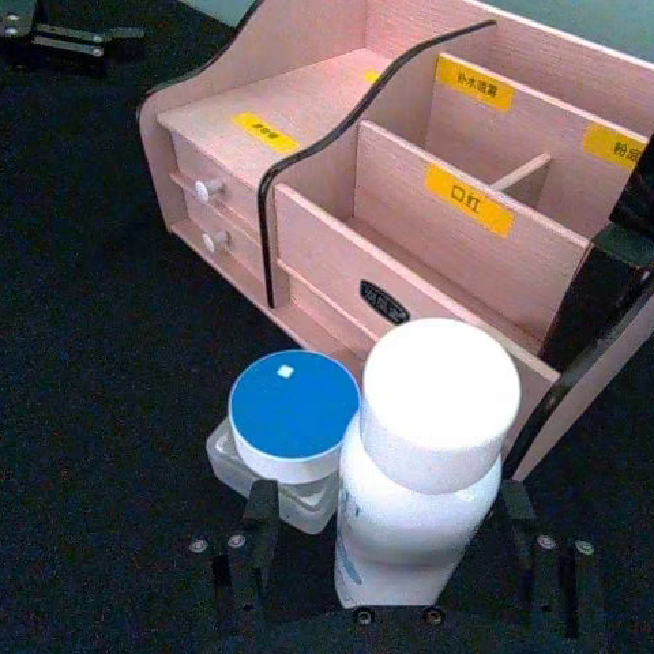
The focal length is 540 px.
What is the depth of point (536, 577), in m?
0.109
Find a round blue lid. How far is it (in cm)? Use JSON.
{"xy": [293, 402], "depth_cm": 21.8}
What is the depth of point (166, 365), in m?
0.293
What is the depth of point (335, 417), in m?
0.214
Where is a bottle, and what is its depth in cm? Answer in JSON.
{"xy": [421, 453], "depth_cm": 11.3}
